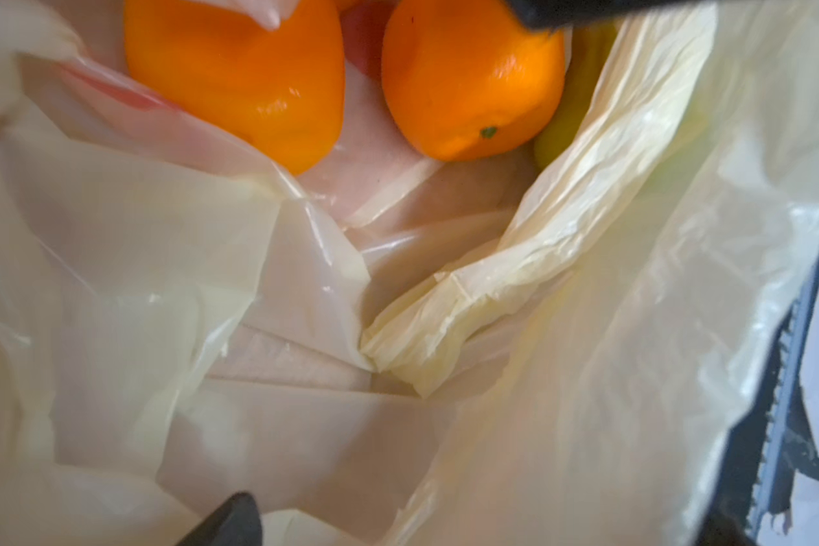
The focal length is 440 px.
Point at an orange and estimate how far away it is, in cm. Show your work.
Position in the image: (470, 71)
Endpoints: (397, 6), (536, 134)
Size in the image = √((536 - 397)² + (134 - 6)²) = 189 px
Real size ≈ 6.9 cm
Distance = focal length · real size / size in the image = 440 · 6.9 / 189 = 16.1 cm
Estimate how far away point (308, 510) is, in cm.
15.8
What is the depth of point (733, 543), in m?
0.077
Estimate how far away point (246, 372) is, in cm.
16.0
